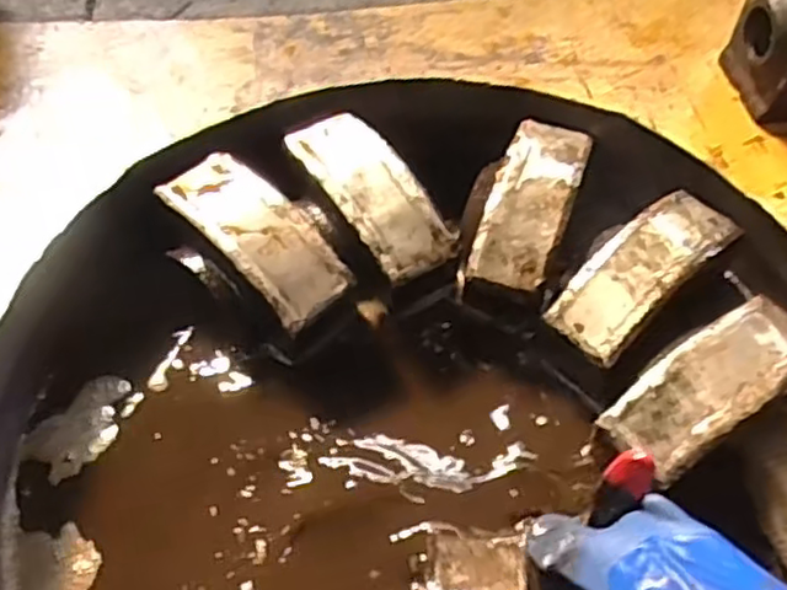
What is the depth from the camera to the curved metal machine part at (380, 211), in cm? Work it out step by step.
Opposite edges: (316, 121), (431, 271)
True size across the line of sight: about 14.7 cm
Size in pixels = sqrt((431 - 316)^2 + (271 - 121)^2) = 189 px
Focal length: about 830 px
Depth = focal length * true size / size in pixels = 830 * 14.7 / 189 = 64.6 cm
